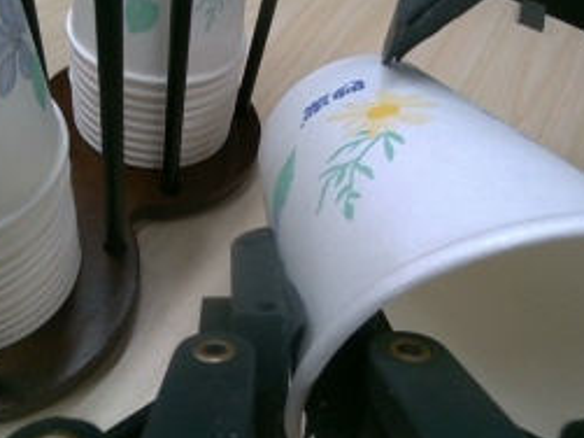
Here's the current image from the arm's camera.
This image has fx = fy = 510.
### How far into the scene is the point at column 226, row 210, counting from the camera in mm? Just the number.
223

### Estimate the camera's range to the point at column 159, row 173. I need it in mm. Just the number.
211

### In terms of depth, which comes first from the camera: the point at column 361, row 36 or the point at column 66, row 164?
point at column 66, row 164

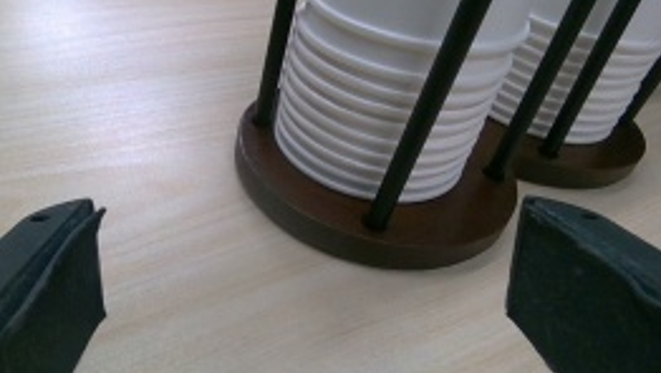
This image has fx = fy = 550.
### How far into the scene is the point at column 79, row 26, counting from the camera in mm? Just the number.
270

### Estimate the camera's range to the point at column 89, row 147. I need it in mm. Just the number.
194

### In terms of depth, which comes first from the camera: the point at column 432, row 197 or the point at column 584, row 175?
point at column 432, row 197

